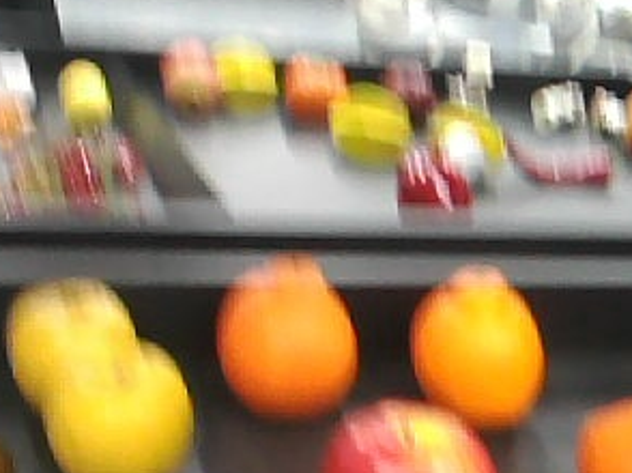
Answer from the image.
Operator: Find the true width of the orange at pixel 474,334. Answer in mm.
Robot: 90 mm
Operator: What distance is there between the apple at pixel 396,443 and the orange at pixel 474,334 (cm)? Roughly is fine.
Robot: 18 cm
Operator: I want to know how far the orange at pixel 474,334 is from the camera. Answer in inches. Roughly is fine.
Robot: 28 in
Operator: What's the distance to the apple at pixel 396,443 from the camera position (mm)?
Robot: 547 mm
